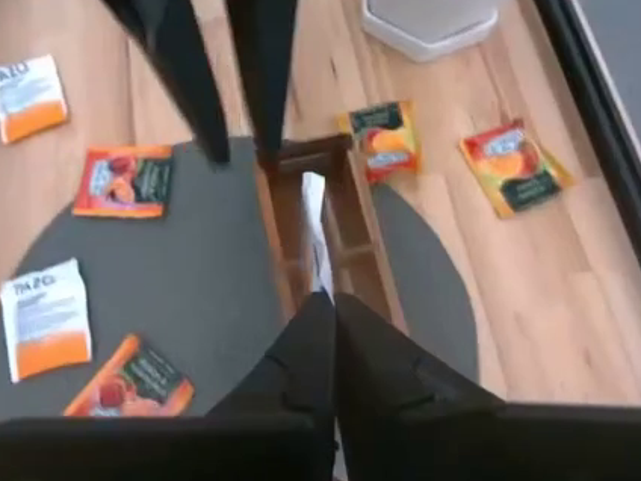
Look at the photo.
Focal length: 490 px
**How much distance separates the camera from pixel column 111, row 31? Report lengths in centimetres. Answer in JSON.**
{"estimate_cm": 44.7}

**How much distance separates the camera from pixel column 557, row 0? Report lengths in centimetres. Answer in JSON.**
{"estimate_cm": 46.0}

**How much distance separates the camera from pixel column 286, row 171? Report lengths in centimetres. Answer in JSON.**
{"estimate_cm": 37.5}

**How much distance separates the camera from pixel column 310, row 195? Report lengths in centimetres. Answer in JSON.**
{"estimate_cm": 12.0}

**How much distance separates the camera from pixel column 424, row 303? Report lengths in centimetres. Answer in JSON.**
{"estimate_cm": 38.6}

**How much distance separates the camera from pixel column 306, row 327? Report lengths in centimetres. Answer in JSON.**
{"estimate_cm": 8.6}

